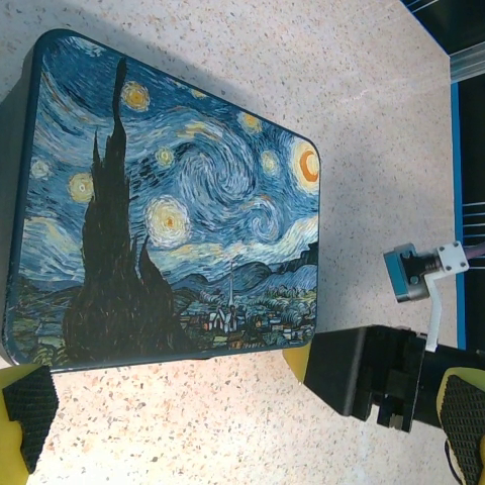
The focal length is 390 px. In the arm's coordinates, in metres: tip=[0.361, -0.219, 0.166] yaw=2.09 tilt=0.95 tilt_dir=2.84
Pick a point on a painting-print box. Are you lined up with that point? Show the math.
Painting-print box: at (152, 222)
Where the gripper would land if lowered straight down: (96, 348)
Error right in the picture ≈ 0.022 m
Error up in the picture ≈ 0.051 m
Picture right, in the arm's axes = (cos(yaw), sin(yaw)) = (cos(2.09), sin(2.09)) = (-0.496, 0.868)
Picture up, in the arm's axes = (-sin(yaw), cos(yaw)) = (-0.868, -0.496)
Move = error right × picture right + error up × picture up = 0.022 × (-0.496, 0.868) + 0.051 × (-0.868, -0.496) = (-0.055, -0.006) m
New position = tip + move = (0.361, -0.219) + (-0.055, -0.006) = (0.306, -0.225) m
Distance to move = √((-0.055)² + (-0.006)²) = 0.055 m
Lined up (within 0.02 m)? 0.055 ≥ 0.02, so no
